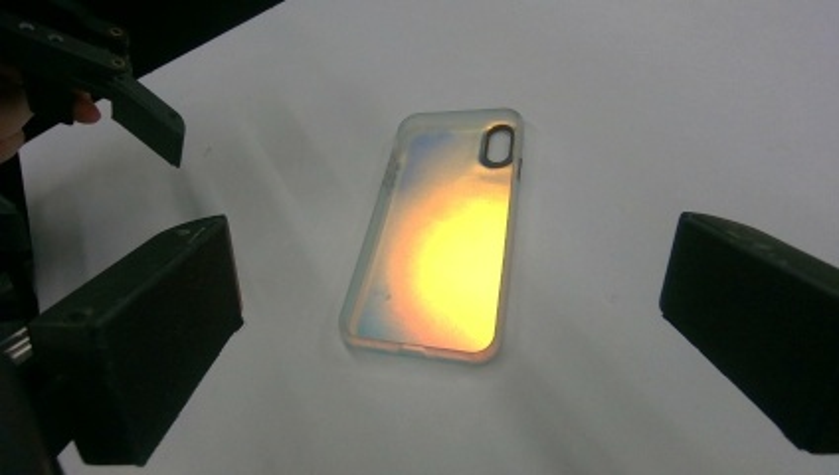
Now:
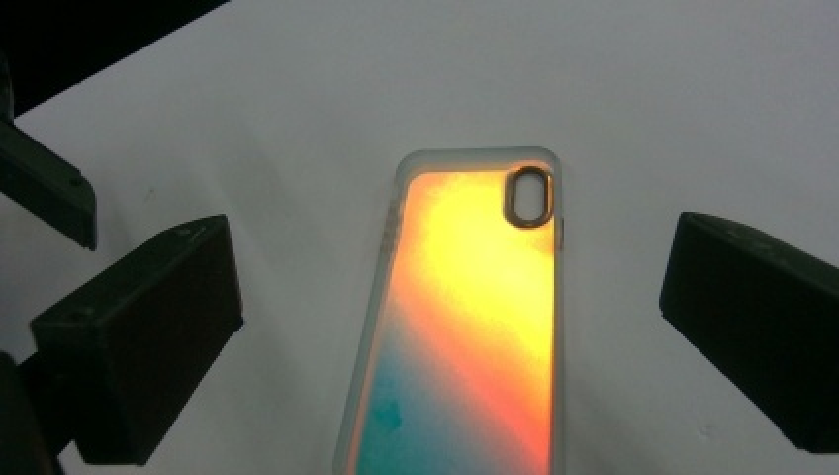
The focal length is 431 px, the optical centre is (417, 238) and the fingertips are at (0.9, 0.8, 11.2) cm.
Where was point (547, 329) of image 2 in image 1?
[501, 240]
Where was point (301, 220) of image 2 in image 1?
[323, 167]
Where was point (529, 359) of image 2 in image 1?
[487, 263]
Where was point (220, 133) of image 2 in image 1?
[262, 106]
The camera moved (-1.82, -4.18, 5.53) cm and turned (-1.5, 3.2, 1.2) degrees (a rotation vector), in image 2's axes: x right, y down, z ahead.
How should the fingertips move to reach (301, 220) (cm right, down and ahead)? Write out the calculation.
Match in image 1: (323, 167)
Lens distortion: small
Corrected for the turn = (323, 167) rotated by (1.5, -3.2, -1.2) degrees = (295, 157)
Disparity in y = 157 - 220 = -63 px
Pixels from centre = 157 - 238 = -81 px
Depth = (focal length * move down - pixels from centre * move ahead) / disparity = (431 * (-4.18) - (-81) * 5.53) / (-63) = (-1801.58 - (-447.93)) / (-63) = -1353.65 / (-63) = 21.5 cm
Right of the camera = (x - centre x) * depth / focal length = (301 - 417) * 21.5 / 431 = -5.8 cm
Down from the camera = (y - centre y) * depth / focal length = (220 - 238) * 21.5 / 431 = -0.9 cm
Offset = (right, down, depth) - fingertips = (-5.8, -0.9, 21.5) - (0.9, 0.8, 11.2) = (-6.7, -1.7, 10.3) cm
Between the fingers? no
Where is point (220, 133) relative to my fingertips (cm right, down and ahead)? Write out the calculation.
Match in image 1: (262, 106)
Lens distortion: small
Corrected for the turn = (262, 106) rotated by (1.5, -3.2, -1.2) degrees = (230, 94)
Disparity in y = 94 - 133 = -39 px
Pixels from centre = 94 - 238 = -144 px
Depth = (focal length * move down - pixels from centre * move ahead) / disparity = (431 * (-4.18) - (-144) * 5.53) / (-39) = (-1801.58 - (-796.32)) / (-39) = -1005.26 / (-39) = 25.8 cm
Right of the camera = (x - centre x) * depth / focal length = (220 - 417) * 25.8 / 431 = -11.8 cm
Down from the camera = (y - centre y) * depth / focal length = (133 - 238) * 25.8 / 431 = -6.3 cm
Offset = (right, down, depth) - fingertips = (-11.8, -6.3, 25.8) - (0.9, 0.8, 11.2) = (-12.7, -7.1, 14.6) cm
Between the fingers? no
